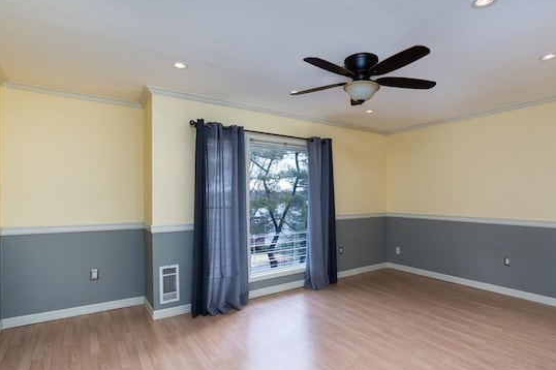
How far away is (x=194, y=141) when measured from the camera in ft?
12.2

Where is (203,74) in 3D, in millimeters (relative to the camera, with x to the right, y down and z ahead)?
(-727, -1077, 3111)

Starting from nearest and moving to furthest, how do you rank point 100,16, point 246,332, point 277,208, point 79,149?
point 100,16
point 246,332
point 79,149
point 277,208

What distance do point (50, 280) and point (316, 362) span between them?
3013 mm

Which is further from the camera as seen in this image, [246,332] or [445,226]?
[445,226]

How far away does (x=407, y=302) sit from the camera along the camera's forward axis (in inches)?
149

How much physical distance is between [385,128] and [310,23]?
11.9ft

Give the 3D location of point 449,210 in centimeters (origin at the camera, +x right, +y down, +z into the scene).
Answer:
(273, 41, 470)

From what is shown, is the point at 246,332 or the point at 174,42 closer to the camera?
the point at 174,42

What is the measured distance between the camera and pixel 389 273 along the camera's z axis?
17.0 feet

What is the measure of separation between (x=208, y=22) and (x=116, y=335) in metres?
2.95

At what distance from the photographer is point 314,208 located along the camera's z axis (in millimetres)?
4468

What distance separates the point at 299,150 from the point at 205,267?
212 cm

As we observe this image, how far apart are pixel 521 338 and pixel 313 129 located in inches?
138

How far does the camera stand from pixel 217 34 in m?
2.35

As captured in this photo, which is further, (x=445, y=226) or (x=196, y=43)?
(x=445, y=226)

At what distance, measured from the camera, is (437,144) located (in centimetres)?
489

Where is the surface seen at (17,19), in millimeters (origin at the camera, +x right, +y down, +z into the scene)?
(-1736, -1103, 2203)

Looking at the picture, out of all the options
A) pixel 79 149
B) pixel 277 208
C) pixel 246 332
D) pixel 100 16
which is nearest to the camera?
pixel 100 16

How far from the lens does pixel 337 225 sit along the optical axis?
16.2ft

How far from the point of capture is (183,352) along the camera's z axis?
2680 mm

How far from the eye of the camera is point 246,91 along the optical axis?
11.7 feet

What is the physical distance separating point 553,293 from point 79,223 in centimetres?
572
